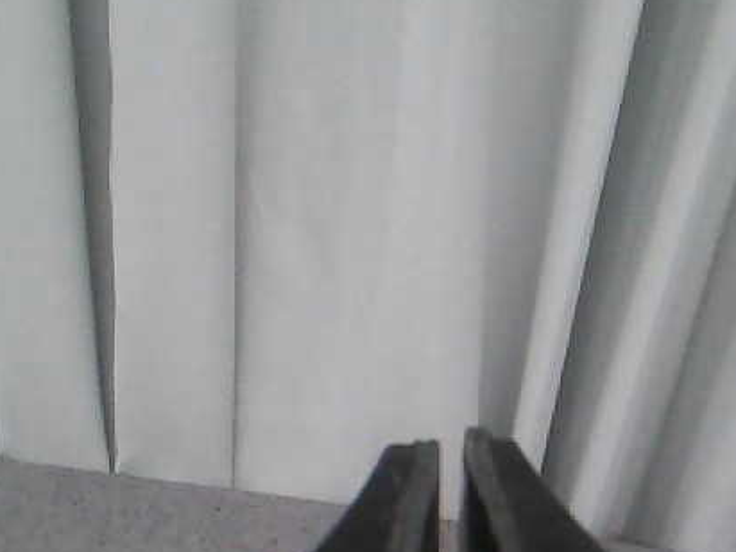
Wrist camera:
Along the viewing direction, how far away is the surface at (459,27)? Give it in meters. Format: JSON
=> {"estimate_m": 0.539}
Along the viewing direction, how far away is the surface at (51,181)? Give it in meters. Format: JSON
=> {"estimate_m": 0.595}
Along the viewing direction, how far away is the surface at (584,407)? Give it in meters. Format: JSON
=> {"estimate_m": 0.676}
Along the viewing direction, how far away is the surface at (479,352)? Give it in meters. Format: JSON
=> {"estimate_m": 0.639}
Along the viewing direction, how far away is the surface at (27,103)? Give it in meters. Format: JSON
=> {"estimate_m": 0.575}
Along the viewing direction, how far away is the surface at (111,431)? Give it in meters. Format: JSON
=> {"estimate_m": 0.683}
